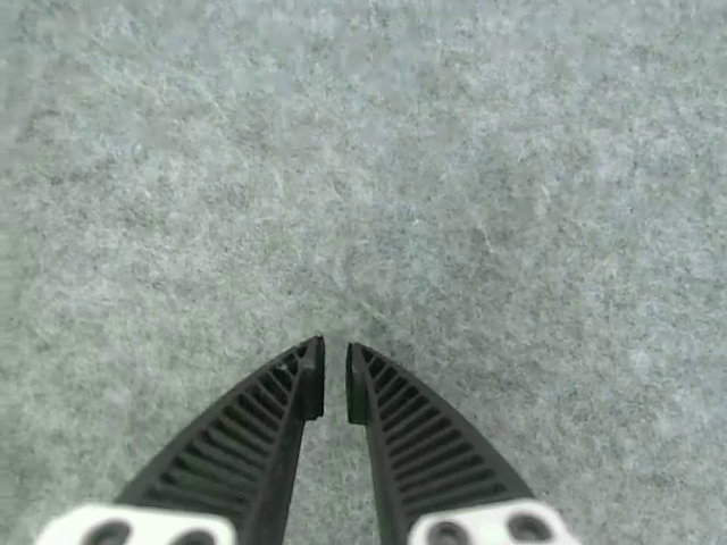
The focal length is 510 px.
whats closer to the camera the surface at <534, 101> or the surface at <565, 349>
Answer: The surface at <565, 349>
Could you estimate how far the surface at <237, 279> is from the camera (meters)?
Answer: 0.184 m
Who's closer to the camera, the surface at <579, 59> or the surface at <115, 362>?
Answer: The surface at <115, 362>
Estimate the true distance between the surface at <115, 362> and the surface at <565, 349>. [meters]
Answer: 0.160 m
